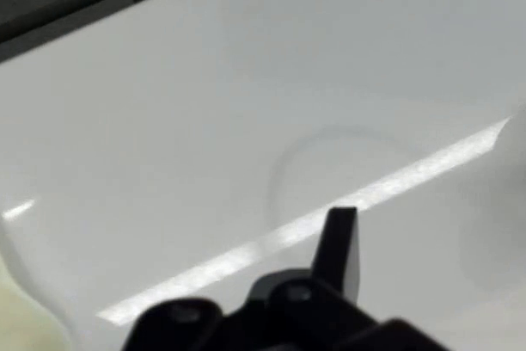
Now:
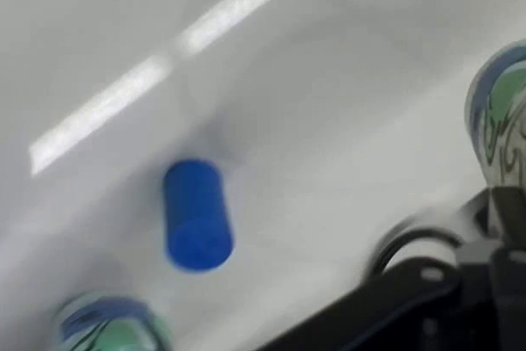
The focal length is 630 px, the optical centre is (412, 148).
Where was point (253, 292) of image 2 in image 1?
out of view
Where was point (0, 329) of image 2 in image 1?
out of view
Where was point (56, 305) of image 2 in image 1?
out of view
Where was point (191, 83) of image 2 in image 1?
out of view
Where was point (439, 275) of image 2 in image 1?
on the gripper
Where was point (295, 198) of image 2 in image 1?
out of view
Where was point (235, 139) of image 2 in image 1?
out of view
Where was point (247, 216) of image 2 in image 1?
out of view
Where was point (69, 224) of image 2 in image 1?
out of view
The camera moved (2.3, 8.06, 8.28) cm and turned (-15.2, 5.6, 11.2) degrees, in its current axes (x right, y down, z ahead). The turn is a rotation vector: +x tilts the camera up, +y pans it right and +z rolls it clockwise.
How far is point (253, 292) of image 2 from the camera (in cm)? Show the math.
Same point in image 1: out of view, so can't triangulate
Estimated depth ≈ 37.9 cm
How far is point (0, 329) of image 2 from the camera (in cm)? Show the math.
Same point in image 1: out of view, so can't triangulate
Estimated depth ≈ 33.3 cm
